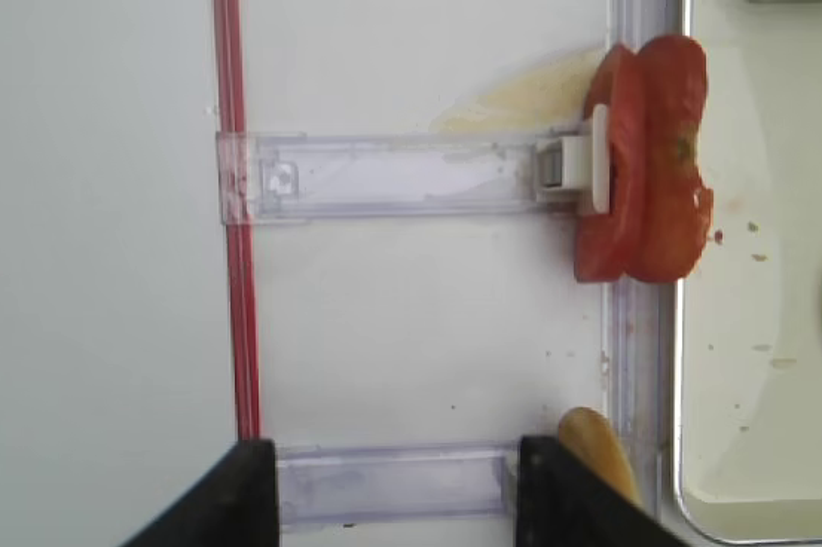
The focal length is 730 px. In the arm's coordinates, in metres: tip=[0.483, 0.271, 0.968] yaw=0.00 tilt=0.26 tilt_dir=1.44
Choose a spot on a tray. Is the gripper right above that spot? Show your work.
Tray: at (770, 409)
Spot straight below the gripper: (376, 332)
Error right in the picture ≈ 0.178 m
Error up in the picture ≈ -0.037 m
Picture right, in the arm's axes = (cos(yaw), sin(yaw)) = (cos(0.00), sin(0.00)) = (1.000, 0.000)
Picture up, in the arm's axes = (-sin(yaw), cos(yaw)) = (0.000, 1.000)
Move = error right · picture right + error up · picture up = 0.178 · (1.000, 0.000) + (-0.037) · (0.000, 1.000) = (0.178, -0.037) m
Target = tip + move = (0.483, 0.271) + (0.178, -0.037) = (0.661, 0.234) m
Distance to move = √(0.178² + (-0.037)²) = 0.182 m
Lined up (within 0.02 m)? 0.182 ≥ 0.02, so no
